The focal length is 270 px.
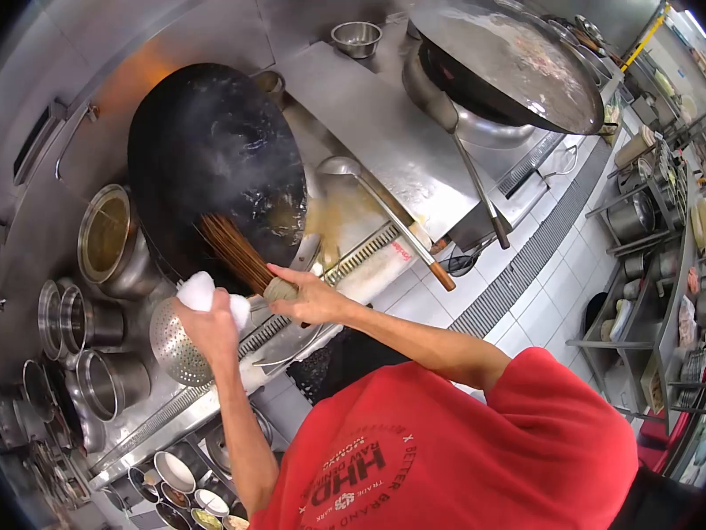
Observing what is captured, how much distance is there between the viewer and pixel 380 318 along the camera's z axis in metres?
0.365

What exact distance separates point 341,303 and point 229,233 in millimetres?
248

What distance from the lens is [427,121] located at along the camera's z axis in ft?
2.458

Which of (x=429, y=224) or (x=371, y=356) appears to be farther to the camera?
(x=429, y=224)

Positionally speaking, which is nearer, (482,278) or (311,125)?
(311,125)

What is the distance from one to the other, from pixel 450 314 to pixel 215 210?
1292 millimetres

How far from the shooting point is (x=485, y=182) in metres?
0.686

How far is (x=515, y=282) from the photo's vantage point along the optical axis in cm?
144.0

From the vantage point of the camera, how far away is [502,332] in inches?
54.88

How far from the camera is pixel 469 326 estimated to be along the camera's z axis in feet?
4.642

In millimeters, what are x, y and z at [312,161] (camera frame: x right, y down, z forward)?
(-114, -288, 713)

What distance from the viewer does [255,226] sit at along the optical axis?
1.868 feet

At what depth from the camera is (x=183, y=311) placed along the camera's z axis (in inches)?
12.21

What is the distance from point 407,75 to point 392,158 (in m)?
0.372

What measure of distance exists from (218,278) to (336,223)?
14.93 inches

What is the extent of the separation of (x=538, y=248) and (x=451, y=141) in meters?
1.190

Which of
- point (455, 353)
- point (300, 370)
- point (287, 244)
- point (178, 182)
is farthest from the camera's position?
point (300, 370)

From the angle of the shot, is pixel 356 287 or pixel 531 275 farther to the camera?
pixel 531 275

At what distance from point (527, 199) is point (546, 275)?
1058mm

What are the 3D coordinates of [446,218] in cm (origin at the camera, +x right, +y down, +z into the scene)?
(24.9, -12.5, 69.1)

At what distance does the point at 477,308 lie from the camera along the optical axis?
1.411 m

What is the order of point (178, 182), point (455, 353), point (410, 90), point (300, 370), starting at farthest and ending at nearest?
point (300, 370) → point (410, 90) → point (178, 182) → point (455, 353)

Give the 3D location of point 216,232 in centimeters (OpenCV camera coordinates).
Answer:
(-25.0, -5.8, 44.9)
